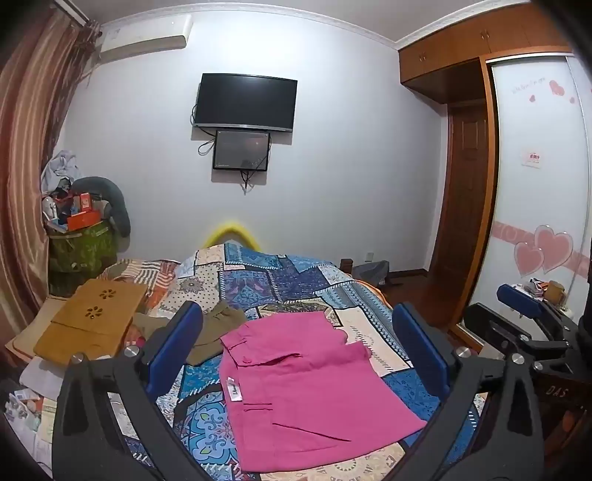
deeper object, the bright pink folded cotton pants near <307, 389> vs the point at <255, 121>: point at <255, 121>
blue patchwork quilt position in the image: <281, 281>
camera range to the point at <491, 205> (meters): 1.002
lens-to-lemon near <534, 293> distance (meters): not in this picture
